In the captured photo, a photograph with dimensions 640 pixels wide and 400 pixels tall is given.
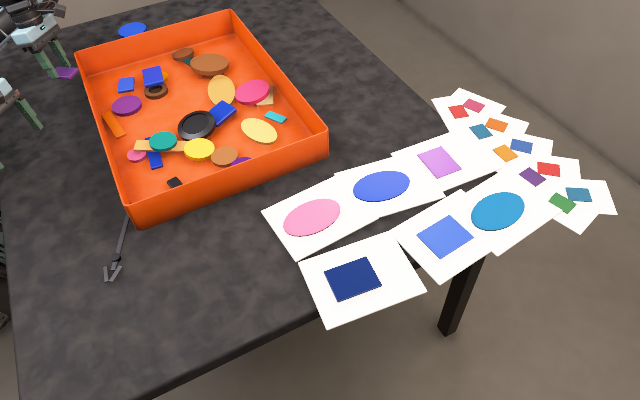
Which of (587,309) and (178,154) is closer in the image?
(178,154)

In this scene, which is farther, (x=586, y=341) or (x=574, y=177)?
(x=586, y=341)

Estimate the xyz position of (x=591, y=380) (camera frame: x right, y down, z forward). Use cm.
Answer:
(86.6, 57.6, 153.3)

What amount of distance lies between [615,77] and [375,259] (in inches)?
63.14

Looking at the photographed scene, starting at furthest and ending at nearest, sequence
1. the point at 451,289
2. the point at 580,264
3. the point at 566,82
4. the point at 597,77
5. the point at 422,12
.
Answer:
the point at 422,12
the point at 566,82
the point at 597,77
the point at 580,264
the point at 451,289

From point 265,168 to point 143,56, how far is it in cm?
67.0

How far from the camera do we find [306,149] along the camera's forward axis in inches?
44.13

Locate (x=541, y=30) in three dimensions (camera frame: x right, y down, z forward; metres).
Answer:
(1.018, -0.779, 2.210)

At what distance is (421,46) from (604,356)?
74.56 inches

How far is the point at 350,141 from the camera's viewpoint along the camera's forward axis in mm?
1217

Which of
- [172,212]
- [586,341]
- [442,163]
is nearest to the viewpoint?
[172,212]

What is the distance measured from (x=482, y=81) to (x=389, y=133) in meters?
1.568

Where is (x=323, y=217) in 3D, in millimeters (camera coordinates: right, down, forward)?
(8, 38, 1046)

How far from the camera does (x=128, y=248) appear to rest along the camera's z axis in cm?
102.7

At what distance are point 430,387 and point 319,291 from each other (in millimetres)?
819

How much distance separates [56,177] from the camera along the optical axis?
3.852 ft

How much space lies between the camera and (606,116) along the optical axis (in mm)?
2073

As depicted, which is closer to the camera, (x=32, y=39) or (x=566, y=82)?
(x=32, y=39)

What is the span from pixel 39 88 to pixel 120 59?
247mm

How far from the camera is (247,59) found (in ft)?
4.808

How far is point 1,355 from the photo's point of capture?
1.664 m

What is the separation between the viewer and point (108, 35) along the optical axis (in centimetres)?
159.5

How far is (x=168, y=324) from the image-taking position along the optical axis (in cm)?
90.9
